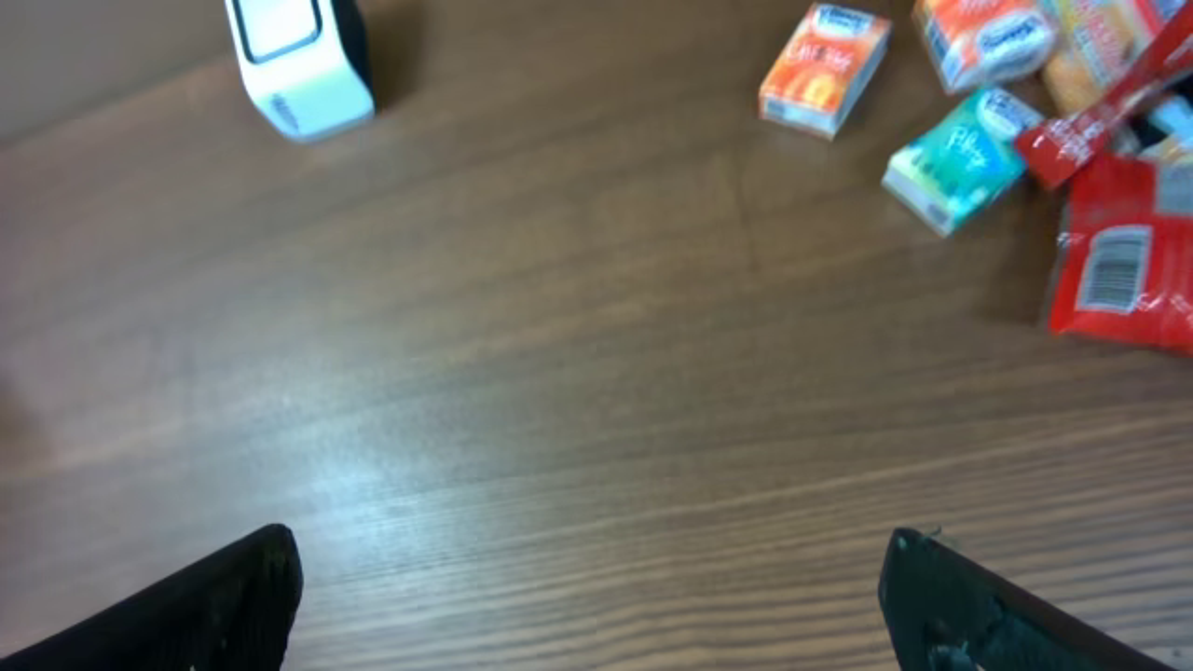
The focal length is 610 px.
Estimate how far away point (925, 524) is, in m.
0.304
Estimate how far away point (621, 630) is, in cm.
32.7
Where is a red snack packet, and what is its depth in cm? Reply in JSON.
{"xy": [1124, 278], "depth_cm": 27.8}
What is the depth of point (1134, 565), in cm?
27.6
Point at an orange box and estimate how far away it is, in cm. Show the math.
Position in the image: (830, 58)
Edge pixels: (788, 46), (861, 91)
Size in pixels = sqrt((861 - 788)^2 + (91 - 46)^2) = 86 px
Real size ≈ 5.4 cm
Distance from the camera = focal length * real size / size in pixels = 610 * 5.4 / 86 = 38.3 cm
